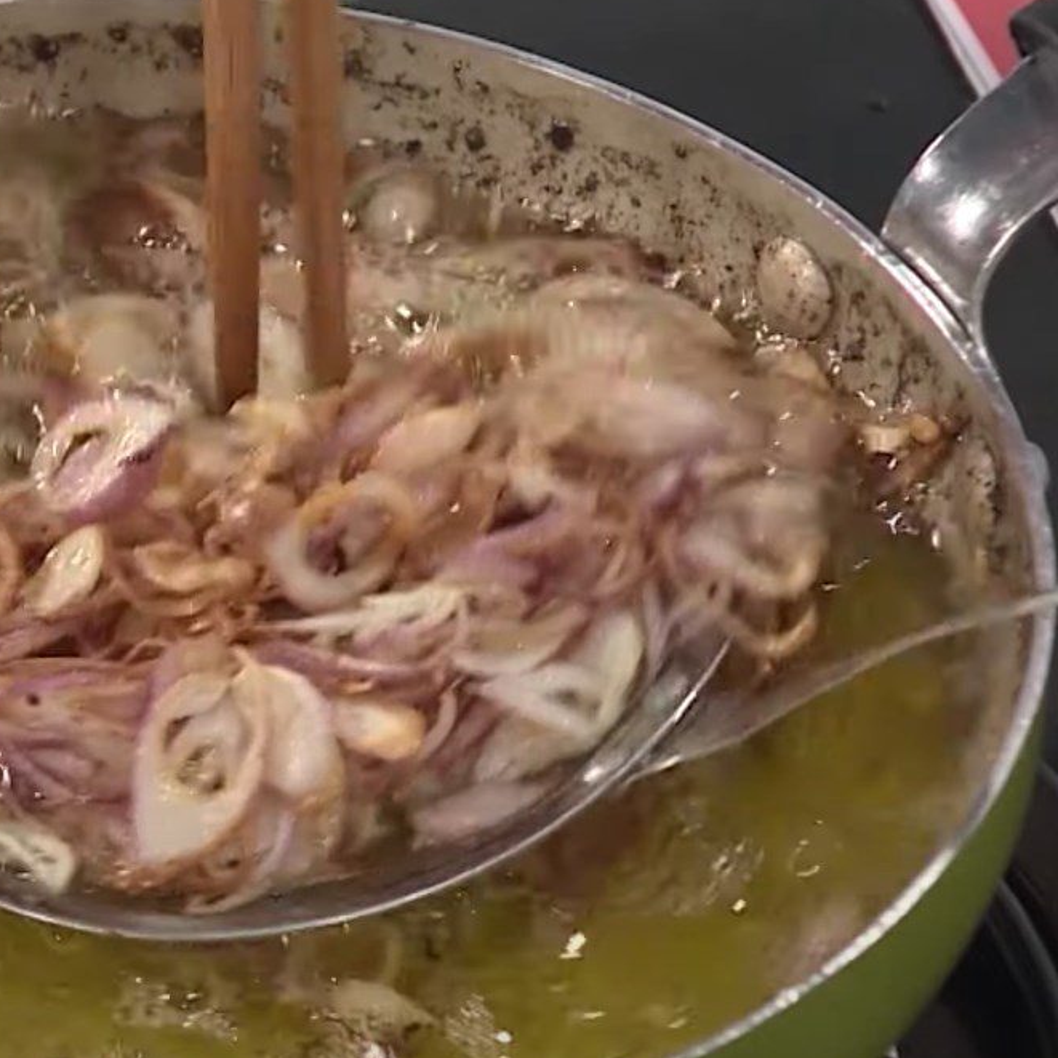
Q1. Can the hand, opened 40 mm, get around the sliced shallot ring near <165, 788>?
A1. yes

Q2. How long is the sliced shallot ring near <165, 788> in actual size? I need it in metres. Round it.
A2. 0.03 m

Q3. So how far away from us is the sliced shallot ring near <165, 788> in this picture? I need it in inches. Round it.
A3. 17 in

